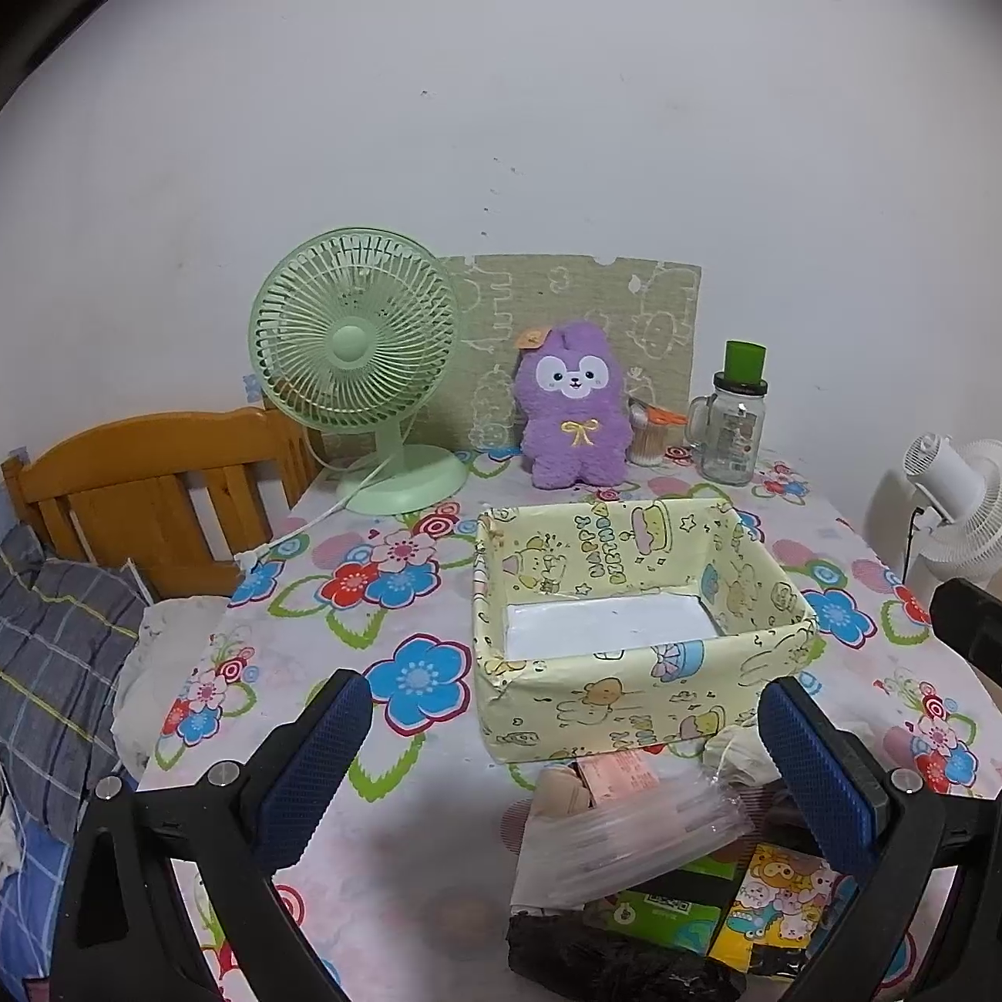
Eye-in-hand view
If this photo is mirrored horizontally, which side of the purple plush toy will the green desk fan be on, left or right?
Right

Sliding the camera sideways to get the green lid out of the shot quickest, which way should it move, left or right?
Left

If the green lid were moved halfway toward the green desk fan, would it then be left of the green desk fan in the camera's view?
No

If a depth cutoff kept only the closer of the purple plush toy and the green desk fan, would the purple plush toy be kept?
No

To bring the camera into contact with one of the purple plush toy or the green desk fan, which needs less travel?
The green desk fan

